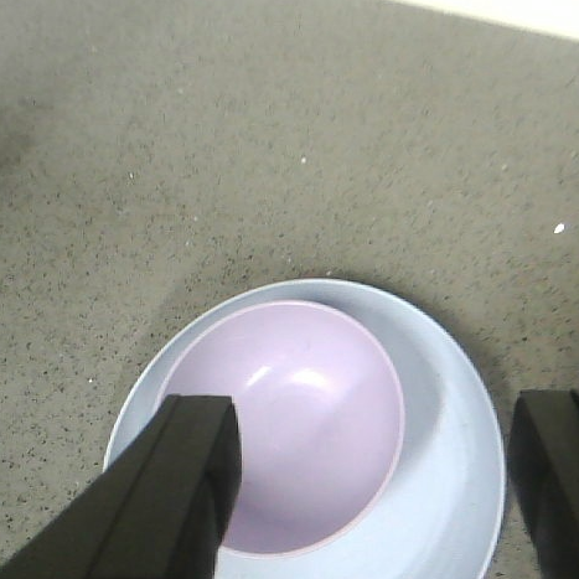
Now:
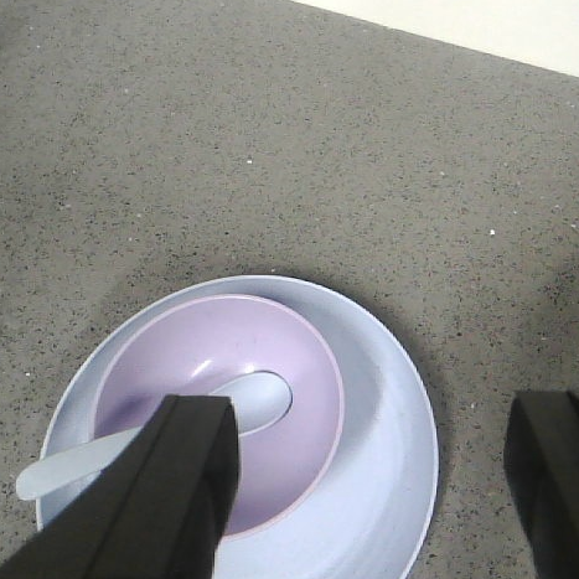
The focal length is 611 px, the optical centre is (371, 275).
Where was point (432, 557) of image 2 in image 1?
[498, 575]
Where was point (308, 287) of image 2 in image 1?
[364, 290]
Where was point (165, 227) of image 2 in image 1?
[221, 230]
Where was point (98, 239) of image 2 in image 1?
[156, 244]
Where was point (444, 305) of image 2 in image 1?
[508, 308]
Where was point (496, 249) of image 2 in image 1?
[563, 247]
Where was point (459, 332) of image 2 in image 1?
[524, 337]
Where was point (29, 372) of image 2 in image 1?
[91, 379]
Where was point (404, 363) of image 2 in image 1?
[466, 370]
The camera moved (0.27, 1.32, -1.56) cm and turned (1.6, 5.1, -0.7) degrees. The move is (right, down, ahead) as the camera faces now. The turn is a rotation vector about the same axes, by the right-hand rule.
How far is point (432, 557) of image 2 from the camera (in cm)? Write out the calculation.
Same point in image 1: (498, 575)
Lens distortion: small
With the camera's turn undone = (498, 575) rotated by (-1.6, -5.1, 0.7) degrees = (440, 593)
Disparity in y = 593 - 557 = 36 px
Pixels from centre = 593 - 275 = 318 px
Depth = (focal length · move down - pixels from centre · move ahead) / disparity = (611 · 1.32 - 318 · (-1.56)) / 36 = (806.52 - (-496.08)) / 36 = 1302.6 / 36 = 36.2 cm
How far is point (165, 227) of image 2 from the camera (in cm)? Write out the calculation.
Same point in image 1: (221, 230)
Lens distortion: small
With the camera's turn undone = (221, 230) rotated by (-1.6, -5.1, 0.7) degrees = (163, 244)
Disparity in y = 244 - 227 = 17 px
Pixels from centre = 244 - 275 = -31 px
Depth = (focal length · move down - pixels from centre · move ahead) / disparity = (611 · 1.32 - (-31) · (-1.56)) / 17 = (806.52 - 48.36) / 17 = 758.16 / 17 = 44.6 cm
